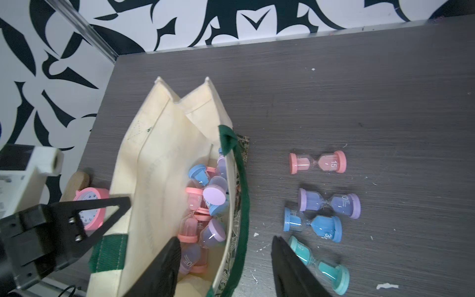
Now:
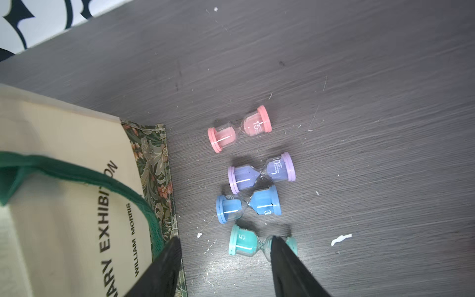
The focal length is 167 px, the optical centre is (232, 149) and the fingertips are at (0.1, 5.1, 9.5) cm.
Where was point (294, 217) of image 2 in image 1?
[345, 250]
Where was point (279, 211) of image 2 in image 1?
[339, 239]
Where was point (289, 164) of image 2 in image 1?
[357, 204]
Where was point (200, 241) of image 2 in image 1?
[255, 240]
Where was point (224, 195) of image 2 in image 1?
[289, 209]
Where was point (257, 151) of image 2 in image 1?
[324, 184]
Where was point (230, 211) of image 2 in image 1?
[295, 223]
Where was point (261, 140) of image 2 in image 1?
[329, 177]
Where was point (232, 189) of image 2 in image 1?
[301, 206]
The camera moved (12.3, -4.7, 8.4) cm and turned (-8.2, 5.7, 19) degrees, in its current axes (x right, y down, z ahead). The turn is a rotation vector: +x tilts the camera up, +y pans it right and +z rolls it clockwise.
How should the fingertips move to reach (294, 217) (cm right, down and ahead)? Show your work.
Match in image 1: (345, 250)
Lens distortion: small
With the camera's turn undone = (345, 250) rotated by (8.2, -5.7, -19) degrees = (337, 181)
Disparity in x = 337 - 294 = 43 px
Pixels from centre = 337 - 232 = 105 px
Depth = (focal length * move right - pixels from centre * move ahead) / disparity = (167 * 12.3 - 105 * 8.4) / 43 = (2054.1 - 882) / 43 = 1172.1 / 43 = 27.3 cm
Right of the camera ~ 10.1 cm
Down from the camera ~ 10.5 cm
From the fingertips = (right, down, depth) - fingertips = (10.1, 10.5, 27.3) - (0.1, 5.1, 9.5) = (10.0, 5.4, 17.8) cm
Between the fingers? no
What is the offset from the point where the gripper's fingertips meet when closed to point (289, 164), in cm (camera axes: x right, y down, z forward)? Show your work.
Match in image 1: (357, 204)
Lens distortion: small
With the camera's turn undone = (357, 204) rotated by (8.2, -5.7, -19) degrees = (337, 139)
Disparity in x = 337 - 289 = 48 px
Pixels from centre = 337 - 232 = 105 px
Depth = (focal length * move right - pixels from centre * move ahead) / disparity = (167 * 12.3 - 105 * 8.4) / 48 = (2054.1 - 882) / 48 = 1172.1 / 48 = 24.4 cm
Right of the camera ~ 8.5 cm
Down from the camera ~ 2.2 cm
From the fingertips = (right, down, depth) - fingertips = (8.5, 2.2, 24.4) - (0.1, 5.1, 9.5) = (8.4, -2.9, 14.9) cm
Between the fingers? no
